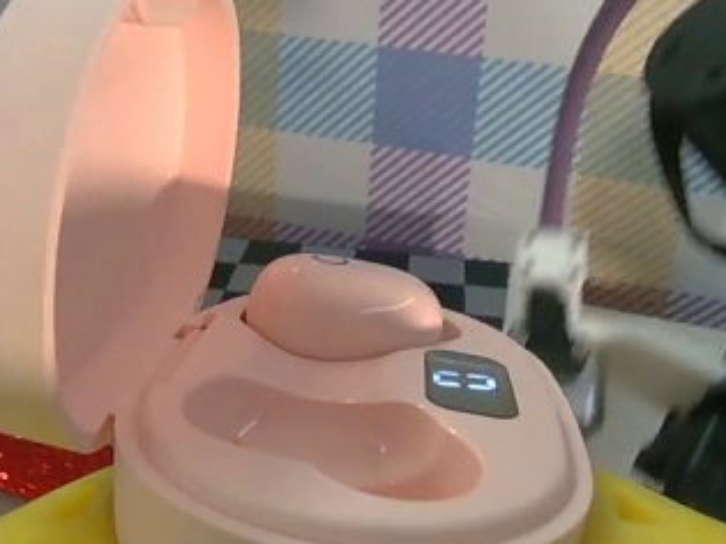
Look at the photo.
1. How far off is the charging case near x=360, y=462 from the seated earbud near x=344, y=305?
1.9 cm
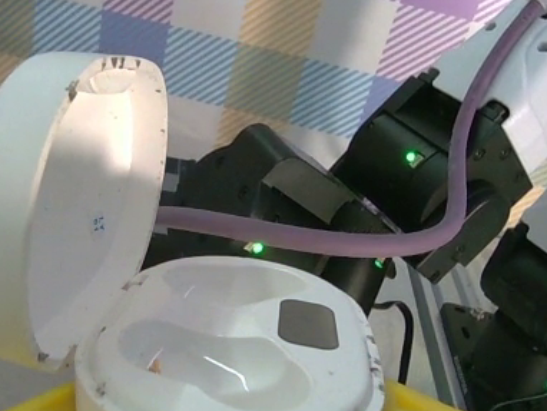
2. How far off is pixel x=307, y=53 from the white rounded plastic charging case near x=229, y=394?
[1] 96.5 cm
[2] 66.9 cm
[2] 66.9 cm
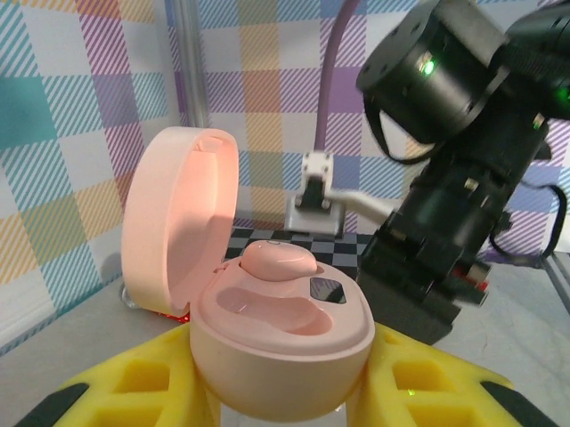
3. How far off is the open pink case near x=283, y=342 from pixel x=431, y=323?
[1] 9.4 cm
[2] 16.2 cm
[2] 16.2 cm
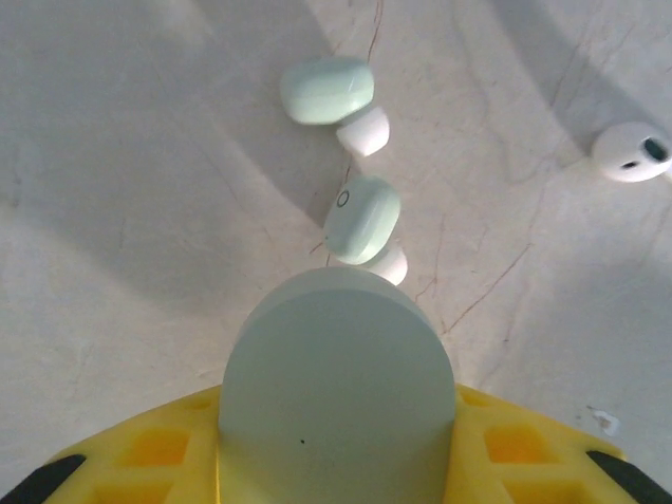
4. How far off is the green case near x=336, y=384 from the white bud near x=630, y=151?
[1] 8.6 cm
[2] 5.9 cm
[1] 8.6 cm
